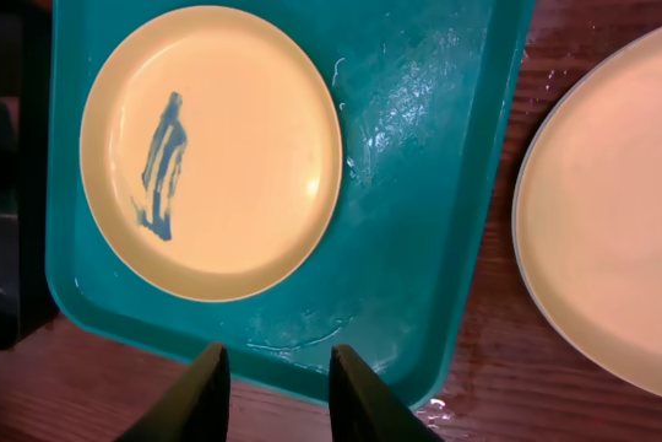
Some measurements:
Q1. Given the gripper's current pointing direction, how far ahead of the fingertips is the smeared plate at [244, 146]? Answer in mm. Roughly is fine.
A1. 185 millimeters ahead.

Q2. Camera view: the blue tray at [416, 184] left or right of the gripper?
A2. Pretty sure it's right.

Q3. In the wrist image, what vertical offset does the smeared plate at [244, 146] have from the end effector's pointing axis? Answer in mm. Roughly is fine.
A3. 6 millimeters up.

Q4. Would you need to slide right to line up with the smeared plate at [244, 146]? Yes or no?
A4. No

